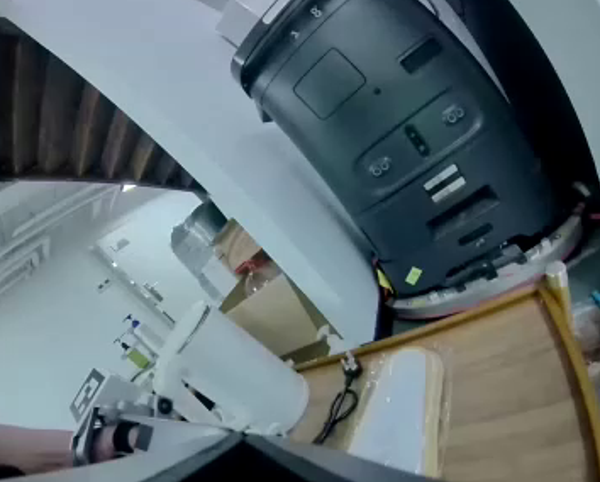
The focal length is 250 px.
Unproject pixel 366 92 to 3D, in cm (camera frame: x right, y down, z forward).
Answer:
(17.6, -38.5, 65.8)

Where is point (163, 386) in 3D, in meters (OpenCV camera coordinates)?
(-0.195, 0.202, 0.293)

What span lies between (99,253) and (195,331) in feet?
10.200

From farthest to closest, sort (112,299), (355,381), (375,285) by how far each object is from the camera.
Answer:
(112,299) > (375,285) > (355,381)

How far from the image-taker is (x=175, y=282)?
2940mm

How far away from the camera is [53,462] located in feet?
0.366

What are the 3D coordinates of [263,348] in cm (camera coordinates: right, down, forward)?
(-6.1, 18.6, 41.6)

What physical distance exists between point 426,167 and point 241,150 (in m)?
0.567

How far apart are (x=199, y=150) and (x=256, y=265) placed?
2.550 feet

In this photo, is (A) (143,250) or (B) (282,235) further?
(A) (143,250)

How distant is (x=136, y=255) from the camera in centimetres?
282.0

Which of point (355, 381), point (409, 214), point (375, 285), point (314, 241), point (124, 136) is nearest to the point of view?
point (355, 381)

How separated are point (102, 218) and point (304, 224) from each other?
3186mm

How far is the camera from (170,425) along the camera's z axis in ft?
0.434

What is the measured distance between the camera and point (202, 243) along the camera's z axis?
174.1 cm

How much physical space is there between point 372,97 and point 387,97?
0.124 ft

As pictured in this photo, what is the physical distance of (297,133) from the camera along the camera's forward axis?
76.5 cm

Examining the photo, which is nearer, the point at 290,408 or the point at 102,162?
the point at 290,408

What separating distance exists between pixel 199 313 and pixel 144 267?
2.982 m

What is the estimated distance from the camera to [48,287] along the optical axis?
1.966 meters

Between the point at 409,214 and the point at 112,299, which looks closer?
the point at 409,214

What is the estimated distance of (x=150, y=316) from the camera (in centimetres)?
252.4

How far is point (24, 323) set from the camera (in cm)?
162.3
